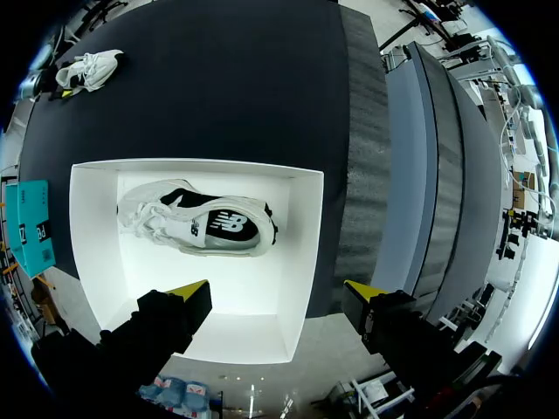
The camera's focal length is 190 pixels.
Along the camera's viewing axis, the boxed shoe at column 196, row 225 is 23 cm out.
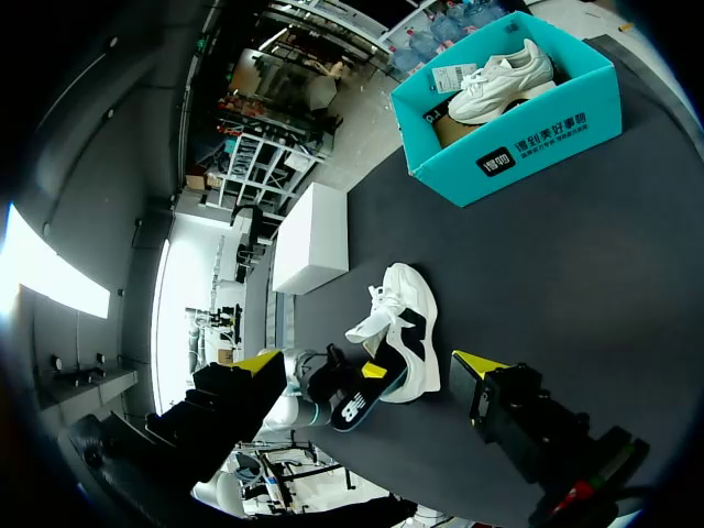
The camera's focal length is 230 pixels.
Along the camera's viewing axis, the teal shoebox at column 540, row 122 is 20 cm out.
